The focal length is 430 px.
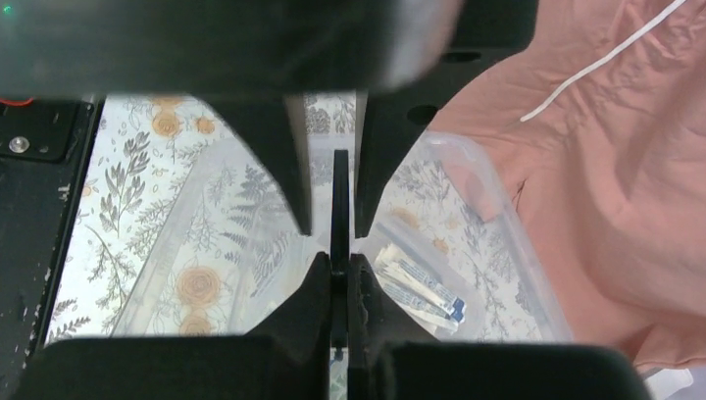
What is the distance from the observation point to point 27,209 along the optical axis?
0.362 m

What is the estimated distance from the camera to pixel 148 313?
1.217 ft

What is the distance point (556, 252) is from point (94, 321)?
508mm

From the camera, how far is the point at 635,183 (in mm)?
414

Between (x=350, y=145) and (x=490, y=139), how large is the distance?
16.8cm

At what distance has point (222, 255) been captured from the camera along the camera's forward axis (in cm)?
41.4

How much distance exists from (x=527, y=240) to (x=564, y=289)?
0.260 feet

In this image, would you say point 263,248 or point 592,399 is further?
point 263,248

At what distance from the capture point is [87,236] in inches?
14.74

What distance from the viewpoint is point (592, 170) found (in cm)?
44.1

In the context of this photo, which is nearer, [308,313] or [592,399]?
[592,399]

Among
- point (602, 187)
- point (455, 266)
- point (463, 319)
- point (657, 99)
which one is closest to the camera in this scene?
point (463, 319)

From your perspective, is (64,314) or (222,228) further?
(222,228)

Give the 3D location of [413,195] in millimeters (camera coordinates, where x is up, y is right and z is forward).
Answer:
(5, 74, 527)

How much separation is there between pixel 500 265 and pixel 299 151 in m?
0.469

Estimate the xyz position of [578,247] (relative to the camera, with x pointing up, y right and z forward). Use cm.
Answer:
(-5.8, 27.3, 51.8)

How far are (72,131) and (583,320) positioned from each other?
613 millimetres

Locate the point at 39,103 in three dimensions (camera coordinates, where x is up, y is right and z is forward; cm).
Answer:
(9.2, -29.8, 39.2)

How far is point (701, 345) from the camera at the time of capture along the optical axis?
43.9 centimetres

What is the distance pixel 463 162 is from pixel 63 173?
0.437m

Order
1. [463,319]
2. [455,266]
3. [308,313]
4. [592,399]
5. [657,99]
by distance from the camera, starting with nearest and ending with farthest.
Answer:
[592,399] → [308,313] → [463,319] → [657,99] → [455,266]

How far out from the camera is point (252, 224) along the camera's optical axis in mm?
437

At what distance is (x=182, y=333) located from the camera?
38.4 cm
